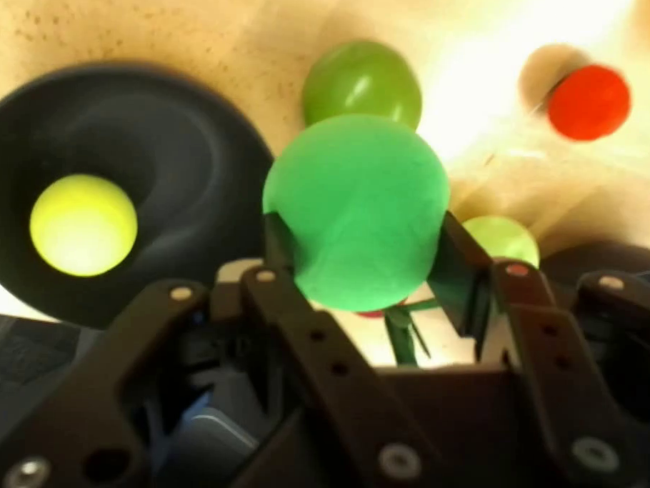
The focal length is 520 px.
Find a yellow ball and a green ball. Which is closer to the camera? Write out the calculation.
Yellow ball: at (83, 211), depth ≈ 28.0 cm
Green ball: at (356, 190), depth ≈ 14.7 cm
Depths: 14.7 < 28.0
Answer: green ball
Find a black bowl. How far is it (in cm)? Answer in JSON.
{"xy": [115, 121], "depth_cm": 30.4}
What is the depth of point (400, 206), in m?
0.147
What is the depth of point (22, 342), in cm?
154.3
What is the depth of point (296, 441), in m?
0.080
